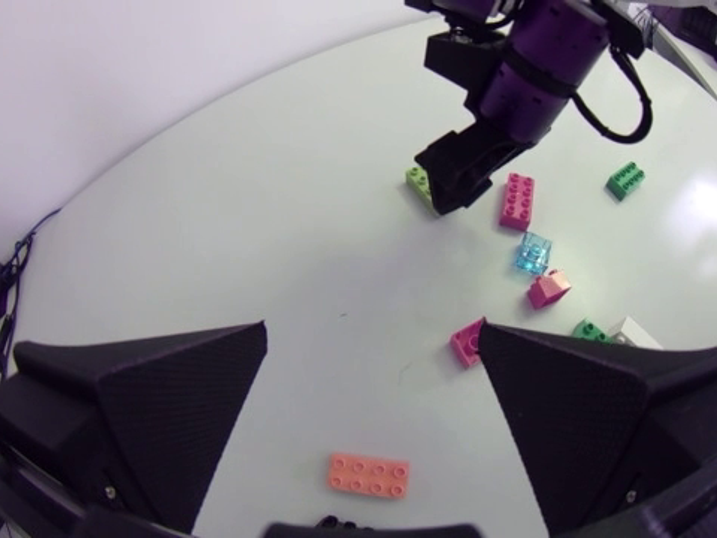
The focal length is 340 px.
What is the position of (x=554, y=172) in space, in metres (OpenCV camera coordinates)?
(0.247, -0.117, 0.363)

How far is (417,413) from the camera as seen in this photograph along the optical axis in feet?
0.89

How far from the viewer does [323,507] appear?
0.786 ft

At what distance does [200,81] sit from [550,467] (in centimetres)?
67.0

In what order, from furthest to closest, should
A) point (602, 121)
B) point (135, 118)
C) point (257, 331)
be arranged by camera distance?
1. point (135, 118)
2. point (602, 121)
3. point (257, 331)

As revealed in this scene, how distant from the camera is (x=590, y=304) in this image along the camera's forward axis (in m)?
0.28

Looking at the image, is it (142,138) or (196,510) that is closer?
(196,510)

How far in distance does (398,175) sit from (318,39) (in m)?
0.39

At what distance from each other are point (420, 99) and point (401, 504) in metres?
0.50

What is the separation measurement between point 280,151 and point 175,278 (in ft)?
0.71

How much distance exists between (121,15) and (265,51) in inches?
11.22

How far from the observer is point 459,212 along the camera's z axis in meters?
0.35

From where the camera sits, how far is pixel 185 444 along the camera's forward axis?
63 millimetres

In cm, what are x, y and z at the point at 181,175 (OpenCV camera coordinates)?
(-26.9, -13.6, 44.9)

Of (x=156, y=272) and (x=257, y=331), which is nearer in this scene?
(x=257, y=331)

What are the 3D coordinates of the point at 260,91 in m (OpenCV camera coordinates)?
(-0.175, -0.307, 0.521)

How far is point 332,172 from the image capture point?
40.4cm

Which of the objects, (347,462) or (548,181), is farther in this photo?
(548,181)

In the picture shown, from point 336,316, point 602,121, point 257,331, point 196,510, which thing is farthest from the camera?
point 602,121

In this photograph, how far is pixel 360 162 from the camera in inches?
16.03

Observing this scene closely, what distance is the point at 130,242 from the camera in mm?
404

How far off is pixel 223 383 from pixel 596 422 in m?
0.09

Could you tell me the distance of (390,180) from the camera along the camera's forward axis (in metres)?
0.39
